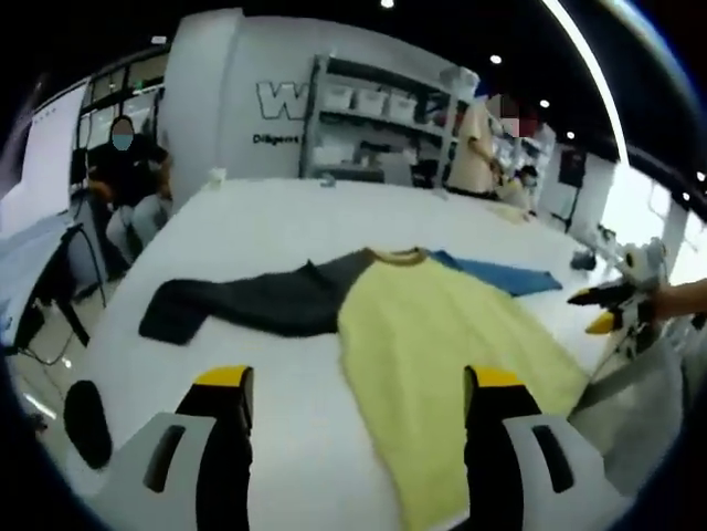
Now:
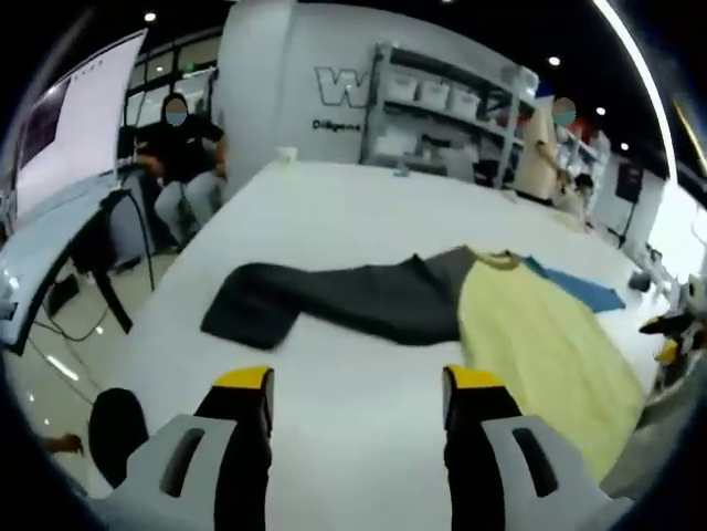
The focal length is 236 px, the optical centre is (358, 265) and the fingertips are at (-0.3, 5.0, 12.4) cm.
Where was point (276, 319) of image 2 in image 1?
[189, 322]
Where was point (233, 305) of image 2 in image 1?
[160, 313]
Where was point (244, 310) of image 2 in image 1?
[168, 316]
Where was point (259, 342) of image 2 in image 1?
[176, 340]
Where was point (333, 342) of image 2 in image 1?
[232, 338]
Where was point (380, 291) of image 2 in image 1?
[273, 294]
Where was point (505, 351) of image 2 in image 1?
[388, 341]
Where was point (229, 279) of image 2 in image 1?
[157, 293]
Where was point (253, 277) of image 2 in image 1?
[176, 290]
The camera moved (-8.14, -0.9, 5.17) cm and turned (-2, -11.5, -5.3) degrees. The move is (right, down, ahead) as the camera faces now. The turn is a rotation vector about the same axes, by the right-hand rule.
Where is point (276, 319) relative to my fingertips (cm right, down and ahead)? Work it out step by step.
In image 1: (189, 322)
Lens distortion: too large to triangulate
Depth: about 21.7 cm
Right of the camera: about -8.0 cm
Down from the camera: about 5.2 cm
Offset = (right, down, depth) - fingertips = (-8.0, 5.2, 21.7) - (-0.3, 5.0, 12.4) = (-7.7, 0.2, 9.3) cm
Is that point where the fingertips would close? no
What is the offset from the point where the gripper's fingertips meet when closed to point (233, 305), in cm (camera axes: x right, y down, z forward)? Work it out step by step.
In image 1: (160, 313)
Lens distortion: too large to triangulate
Depth: about 21.5 cm
Right of the camera: about -12.8 cm
Down from the camera: about 4.1 cm
Offset = (right, down, depth) - fingertips = (-12.8, 4.1, 21.5) - (-0.3, 5.0, 12.4) = (-12.5, -0.9, 9.1) cm
Is that point where the fingertips would close? no
